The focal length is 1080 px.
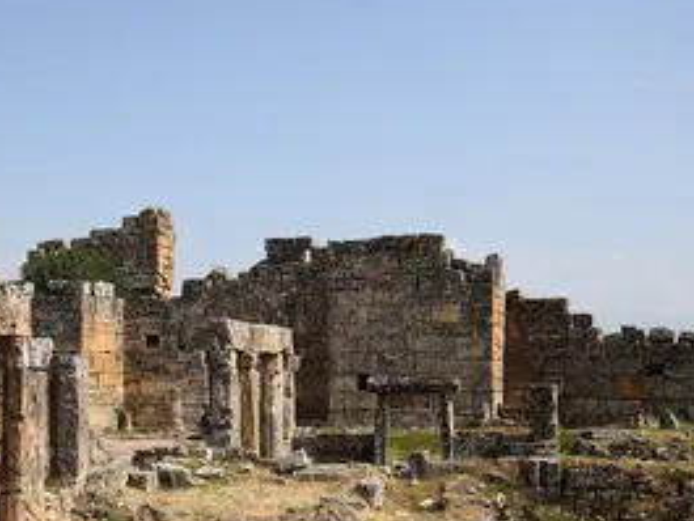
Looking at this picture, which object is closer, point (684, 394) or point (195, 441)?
point (195, 441)

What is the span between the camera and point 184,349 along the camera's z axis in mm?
30011

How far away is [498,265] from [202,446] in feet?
34.4

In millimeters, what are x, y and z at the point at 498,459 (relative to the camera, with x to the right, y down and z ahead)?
(2722, 3619, 19861)

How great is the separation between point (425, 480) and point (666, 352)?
39.8 ft

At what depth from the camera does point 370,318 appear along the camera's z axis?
29.2m

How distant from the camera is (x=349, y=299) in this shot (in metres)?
29.4

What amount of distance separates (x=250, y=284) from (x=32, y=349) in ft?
54.8

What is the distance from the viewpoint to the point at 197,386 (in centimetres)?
2944

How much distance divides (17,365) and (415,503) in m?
7.15

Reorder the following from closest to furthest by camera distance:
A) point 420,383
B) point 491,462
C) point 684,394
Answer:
1. point 491,462
2. point 420,383
3. point 684,394

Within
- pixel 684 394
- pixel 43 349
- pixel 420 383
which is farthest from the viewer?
pixel 684 394

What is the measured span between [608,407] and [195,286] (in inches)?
461

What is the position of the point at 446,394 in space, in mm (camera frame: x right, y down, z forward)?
(2066, 2829, 23060)

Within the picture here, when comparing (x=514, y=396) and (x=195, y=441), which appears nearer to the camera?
(x=195, y=441)

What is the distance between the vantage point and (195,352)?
2971 cm

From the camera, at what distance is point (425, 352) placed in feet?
94.1

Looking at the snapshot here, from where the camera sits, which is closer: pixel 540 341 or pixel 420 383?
pixel 420 383

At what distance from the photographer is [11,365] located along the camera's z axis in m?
13.7

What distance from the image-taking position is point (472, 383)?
28193 mm

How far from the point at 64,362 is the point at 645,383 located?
1716 cm

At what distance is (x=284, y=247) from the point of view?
3058cm

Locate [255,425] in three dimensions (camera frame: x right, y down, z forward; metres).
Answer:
(-2.05, 3.71, 24.02)
